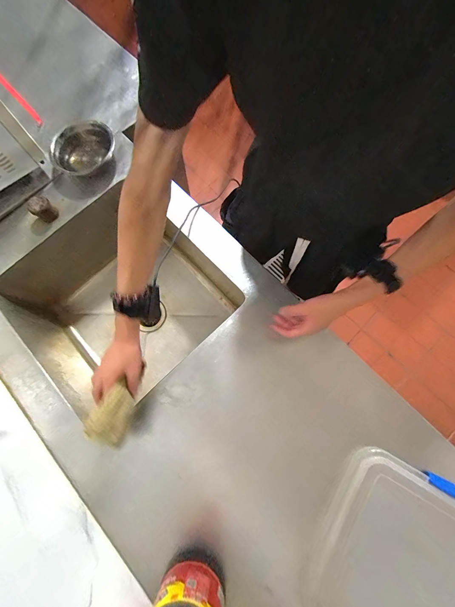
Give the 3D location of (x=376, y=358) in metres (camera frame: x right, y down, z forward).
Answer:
(0.771, 0.286, 1.379)

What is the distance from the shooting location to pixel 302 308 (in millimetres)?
477

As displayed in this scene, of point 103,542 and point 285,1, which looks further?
point 103,542

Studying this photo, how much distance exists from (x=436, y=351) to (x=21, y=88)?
204.2 centimetres

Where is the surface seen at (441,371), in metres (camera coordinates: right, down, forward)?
(1.154, 0.368, 1.433)

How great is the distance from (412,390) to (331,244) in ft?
3.940

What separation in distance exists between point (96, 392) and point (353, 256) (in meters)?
0.580

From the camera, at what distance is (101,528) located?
50.0 centimetres

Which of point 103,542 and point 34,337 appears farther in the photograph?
point 34,337

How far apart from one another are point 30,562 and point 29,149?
841 millimetres

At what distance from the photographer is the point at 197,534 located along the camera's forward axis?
0.526m

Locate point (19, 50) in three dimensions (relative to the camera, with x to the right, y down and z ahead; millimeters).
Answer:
(-605, -733, 772)

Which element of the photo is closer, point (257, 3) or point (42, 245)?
point (257, 3)

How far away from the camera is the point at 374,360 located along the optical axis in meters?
1.374

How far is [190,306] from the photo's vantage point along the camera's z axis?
0.871 meters

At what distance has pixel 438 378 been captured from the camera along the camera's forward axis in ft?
4.655

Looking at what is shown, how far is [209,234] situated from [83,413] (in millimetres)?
514

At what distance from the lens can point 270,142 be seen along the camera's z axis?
1.425ft

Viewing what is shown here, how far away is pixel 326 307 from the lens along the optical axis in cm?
45.2

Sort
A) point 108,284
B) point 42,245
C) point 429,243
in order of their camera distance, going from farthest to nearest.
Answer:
point 108,284
point 42,245
point 429,243

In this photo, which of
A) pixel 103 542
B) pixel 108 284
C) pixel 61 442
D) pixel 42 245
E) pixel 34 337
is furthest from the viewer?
pixel 108 284

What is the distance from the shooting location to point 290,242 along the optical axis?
23.84 inches

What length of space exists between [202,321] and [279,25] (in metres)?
0.689
